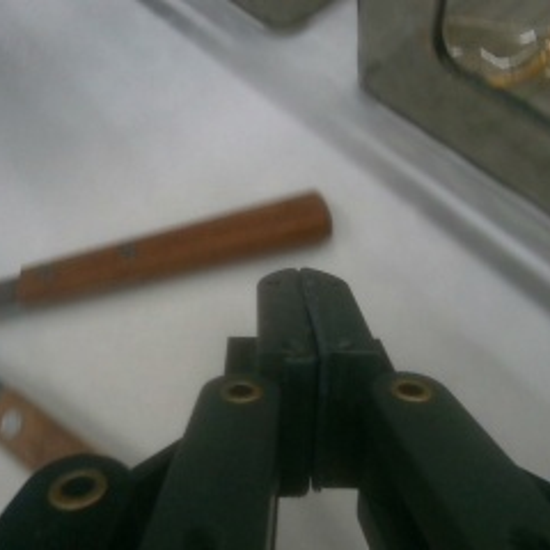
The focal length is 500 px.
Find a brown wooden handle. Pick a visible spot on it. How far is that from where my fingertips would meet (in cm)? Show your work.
Where the fingertips would meet: pixel (293, 304), depth: about 11.2 cm
Brown wooden handle: pixel (285, 223), depth: about 14.7 cm
Ahead = object depth - fingertip depth = 14.7 - 11.2 = 3.5 cm
Right of the fingertips: about 0.0 cm
Down from the fingertips: about -2.2 cm
Total distance = sqrt(ahead^2 + right^2 + down^2) = sqrt(3.5^2 + 0.0^2 + (-2.2)^2) = 4.1 cm
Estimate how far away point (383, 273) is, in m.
0.146
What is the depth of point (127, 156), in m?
0.183
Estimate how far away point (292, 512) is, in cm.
12.1
